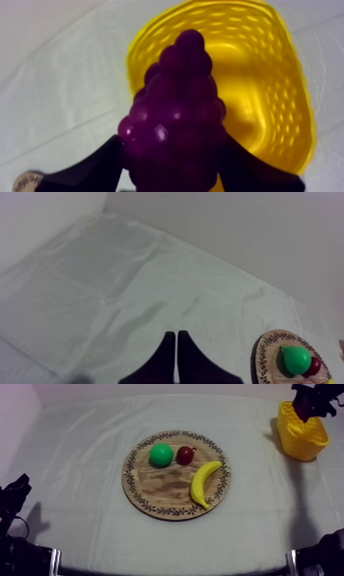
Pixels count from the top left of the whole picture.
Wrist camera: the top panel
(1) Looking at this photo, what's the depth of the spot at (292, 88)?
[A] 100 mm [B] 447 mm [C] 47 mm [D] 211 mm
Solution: [D] 211 mm
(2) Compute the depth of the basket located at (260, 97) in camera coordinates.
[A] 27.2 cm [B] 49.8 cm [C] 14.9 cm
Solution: [A] 27.2 cm
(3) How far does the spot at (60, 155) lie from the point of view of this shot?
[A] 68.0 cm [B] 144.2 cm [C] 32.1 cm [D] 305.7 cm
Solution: [C] 32.1 cm
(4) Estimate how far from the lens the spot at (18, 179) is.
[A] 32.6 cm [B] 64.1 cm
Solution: [A] 32.6 cm
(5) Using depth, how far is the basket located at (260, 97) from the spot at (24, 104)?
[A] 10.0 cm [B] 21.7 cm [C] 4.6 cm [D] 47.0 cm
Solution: [D] 47.0 cm
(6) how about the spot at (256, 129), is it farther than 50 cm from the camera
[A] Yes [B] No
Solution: [B] No
